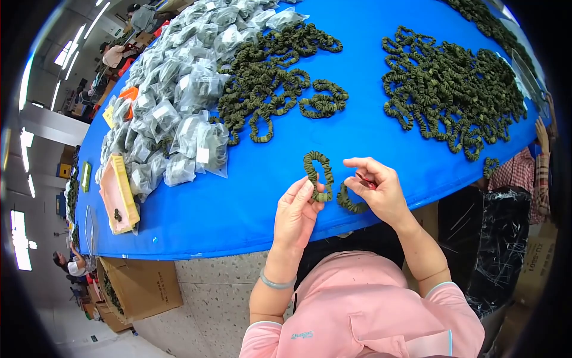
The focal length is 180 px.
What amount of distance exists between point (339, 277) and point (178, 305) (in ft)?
5.96

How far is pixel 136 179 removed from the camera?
0.43 metres

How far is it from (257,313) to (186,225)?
0.29 meters

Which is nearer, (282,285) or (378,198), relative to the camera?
(378,198)

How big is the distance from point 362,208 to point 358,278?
158 mm

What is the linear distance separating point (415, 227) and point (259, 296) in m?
0.32

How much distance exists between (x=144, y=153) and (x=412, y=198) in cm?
72.6

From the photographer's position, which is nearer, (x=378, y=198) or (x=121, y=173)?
(x=378, y=198)

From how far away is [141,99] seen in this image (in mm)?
424

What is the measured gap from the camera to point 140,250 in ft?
1.71

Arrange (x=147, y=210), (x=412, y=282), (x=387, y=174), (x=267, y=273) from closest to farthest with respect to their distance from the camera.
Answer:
1. (x=387, y=174)
2. (x=267, y=273)
3. (x=412, y=282)
4. (x=147, y=210)

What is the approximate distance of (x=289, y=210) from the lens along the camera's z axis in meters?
0.27

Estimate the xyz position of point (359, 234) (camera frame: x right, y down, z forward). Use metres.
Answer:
(0.237, 0.166, 0.527)

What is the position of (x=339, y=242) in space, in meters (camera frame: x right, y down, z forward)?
(0.167, 0.185, 0.520)

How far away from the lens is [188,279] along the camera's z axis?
1332 mm

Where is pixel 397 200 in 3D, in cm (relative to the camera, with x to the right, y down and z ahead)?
(16.2, 2.8, 22.8)

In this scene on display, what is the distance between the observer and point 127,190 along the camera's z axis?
0.42m

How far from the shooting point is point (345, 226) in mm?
336

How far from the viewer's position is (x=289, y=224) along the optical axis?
0.27m

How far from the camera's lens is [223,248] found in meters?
0.40

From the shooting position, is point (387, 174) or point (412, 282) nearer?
point (387, 174)

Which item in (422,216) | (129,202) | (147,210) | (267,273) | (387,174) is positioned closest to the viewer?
(387,174)

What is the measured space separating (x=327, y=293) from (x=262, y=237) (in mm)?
178
